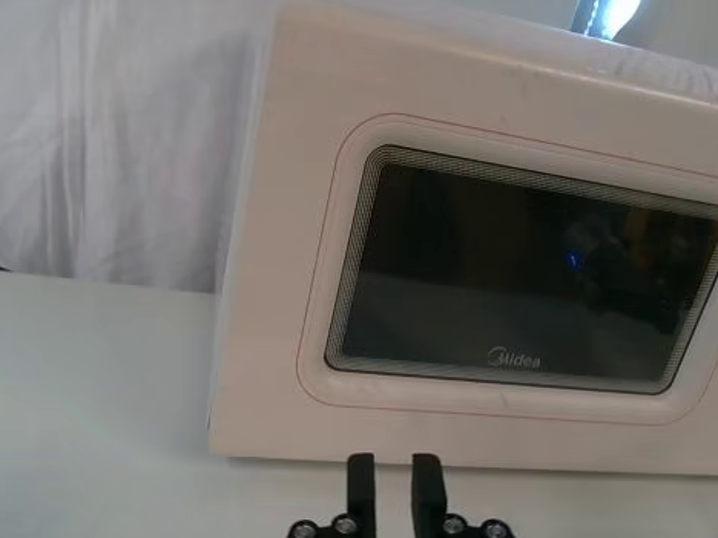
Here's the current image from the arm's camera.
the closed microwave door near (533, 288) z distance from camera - 34 centimetres
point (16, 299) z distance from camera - 48 centimetres
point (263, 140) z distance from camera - 27 centimetres
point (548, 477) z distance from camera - 39 centimetres
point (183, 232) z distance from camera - 61 centimetres
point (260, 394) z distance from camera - 32 centimetres
